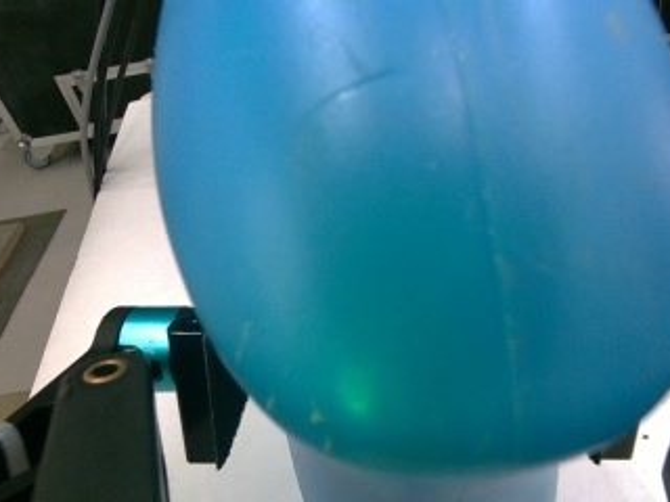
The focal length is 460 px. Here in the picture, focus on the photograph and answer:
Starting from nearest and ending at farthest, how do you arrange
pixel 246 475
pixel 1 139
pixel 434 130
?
pixel 434 130, pixel 246 475, pixel 1 139

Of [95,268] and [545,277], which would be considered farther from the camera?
[95,268]

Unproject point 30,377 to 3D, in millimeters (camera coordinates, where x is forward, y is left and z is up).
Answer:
(960, 639, -266)

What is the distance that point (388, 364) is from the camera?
0.048 m

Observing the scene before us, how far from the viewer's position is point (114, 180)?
37.3 cm

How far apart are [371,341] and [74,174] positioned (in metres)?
1.876

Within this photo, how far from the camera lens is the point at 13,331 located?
1.070 meters

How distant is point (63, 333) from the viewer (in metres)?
0.245

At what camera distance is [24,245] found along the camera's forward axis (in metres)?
1.333

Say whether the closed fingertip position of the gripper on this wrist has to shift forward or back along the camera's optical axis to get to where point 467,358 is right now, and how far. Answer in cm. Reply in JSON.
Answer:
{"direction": "back", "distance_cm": 6.4}

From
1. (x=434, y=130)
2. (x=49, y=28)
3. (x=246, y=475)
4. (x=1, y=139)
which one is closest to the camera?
(x=434, y=130)

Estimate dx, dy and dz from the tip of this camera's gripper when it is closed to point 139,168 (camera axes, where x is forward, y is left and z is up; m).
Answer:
(0.274, 0.176, 0.076)

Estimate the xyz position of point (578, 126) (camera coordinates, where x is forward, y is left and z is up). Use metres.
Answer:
(0.047, -0.025, 0.013)

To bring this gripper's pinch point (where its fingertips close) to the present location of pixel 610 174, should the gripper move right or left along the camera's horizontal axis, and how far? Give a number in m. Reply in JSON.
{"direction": "right", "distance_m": 0.019}

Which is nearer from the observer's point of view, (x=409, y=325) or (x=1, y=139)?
(x=409, y=325)

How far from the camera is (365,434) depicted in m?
0.051

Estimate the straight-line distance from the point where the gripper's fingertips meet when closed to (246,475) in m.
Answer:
0.110

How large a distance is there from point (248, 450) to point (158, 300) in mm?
113

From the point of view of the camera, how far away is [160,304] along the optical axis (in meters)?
0.256

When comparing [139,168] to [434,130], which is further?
[139,168]

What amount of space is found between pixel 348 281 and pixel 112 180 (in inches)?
14.92

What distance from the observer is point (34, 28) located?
4.625 ft

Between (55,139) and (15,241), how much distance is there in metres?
0.463

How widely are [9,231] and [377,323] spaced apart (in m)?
1.638

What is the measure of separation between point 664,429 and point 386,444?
171 mm

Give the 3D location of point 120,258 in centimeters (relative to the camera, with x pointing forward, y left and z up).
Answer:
(29.1, 13.6, -0.5)

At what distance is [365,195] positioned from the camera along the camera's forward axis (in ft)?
0.150
